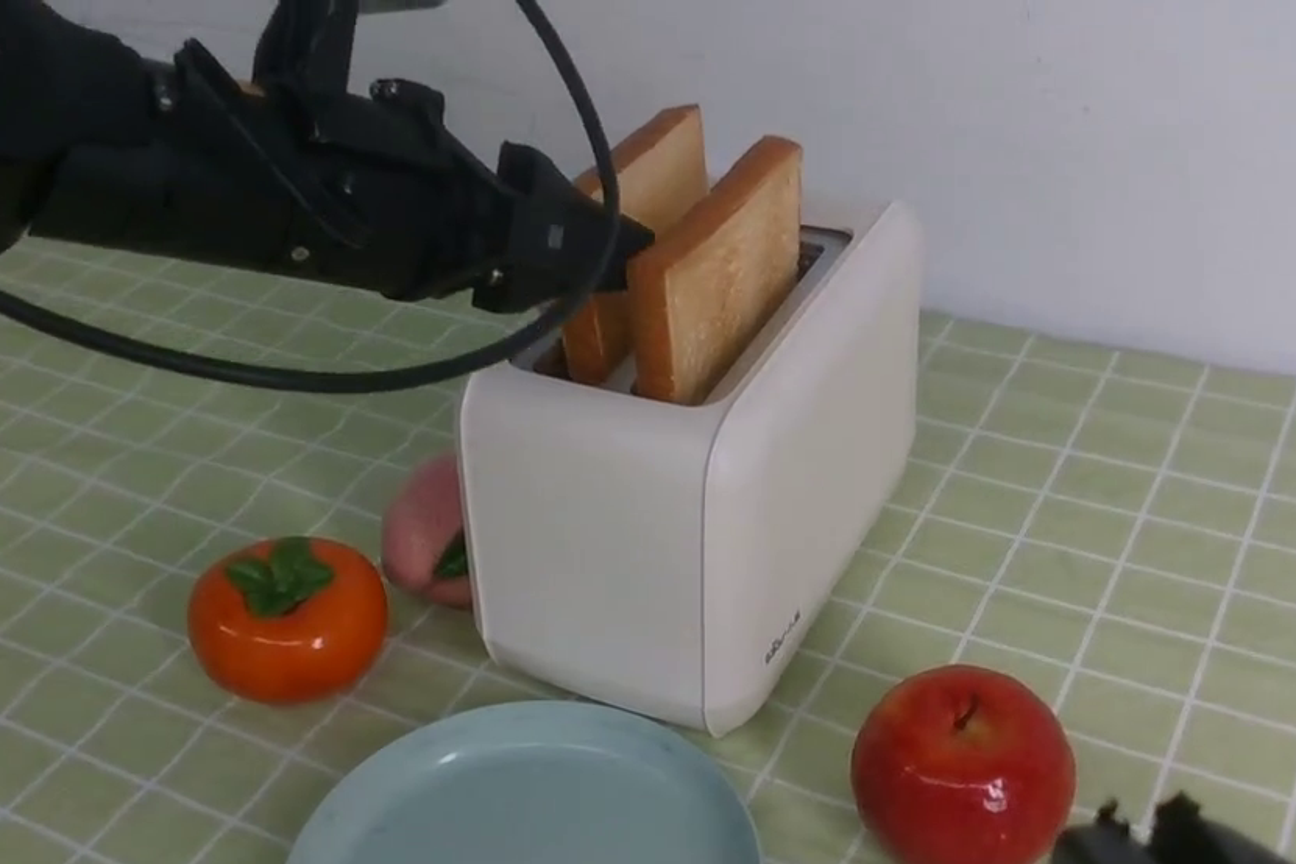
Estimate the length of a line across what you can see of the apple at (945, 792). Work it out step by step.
Actual size ≈ 7.9 cm
Edges: (887, 851), (1039, 699)
Size in pixels = √((1039 - 887)² + (851 - 699)²) = 215 px
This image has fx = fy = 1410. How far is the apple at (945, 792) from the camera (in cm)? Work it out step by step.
Distance from the camera = focal length · actual size / size in pixels = 1410 · 7.9 / 215 = 51.8 cm
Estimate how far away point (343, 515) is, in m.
0.77
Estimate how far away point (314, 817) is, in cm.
57.7
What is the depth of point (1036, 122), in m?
0.75
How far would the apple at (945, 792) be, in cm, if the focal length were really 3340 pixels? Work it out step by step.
Distance from the camera = focal length · actual size / size in pixels = 3340 · 7.9 / 215 = 122.7 cm
